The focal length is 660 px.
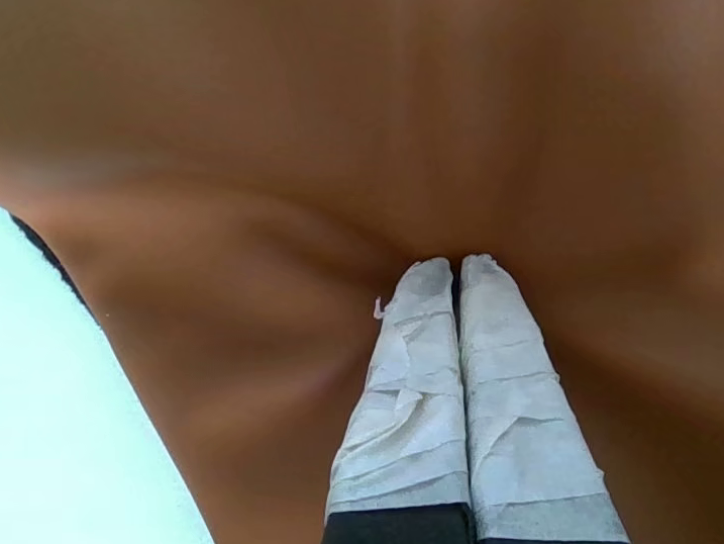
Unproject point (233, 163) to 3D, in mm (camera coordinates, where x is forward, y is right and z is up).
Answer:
(142, -27, 23)

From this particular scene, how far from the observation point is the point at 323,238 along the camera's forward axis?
14.7cm

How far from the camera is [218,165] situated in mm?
142

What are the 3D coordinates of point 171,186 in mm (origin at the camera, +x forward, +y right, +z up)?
(141, -40, 18)

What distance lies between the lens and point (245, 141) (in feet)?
0.461

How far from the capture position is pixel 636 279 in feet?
0.454

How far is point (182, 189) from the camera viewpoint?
0.141m

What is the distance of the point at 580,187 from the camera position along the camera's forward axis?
140 mm

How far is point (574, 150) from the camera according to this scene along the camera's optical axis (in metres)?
0.139

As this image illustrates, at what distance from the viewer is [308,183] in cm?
14.3

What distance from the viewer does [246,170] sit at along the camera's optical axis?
0.142 metres

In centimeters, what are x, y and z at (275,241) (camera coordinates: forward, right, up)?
(14.5, -1.9, 0.6)
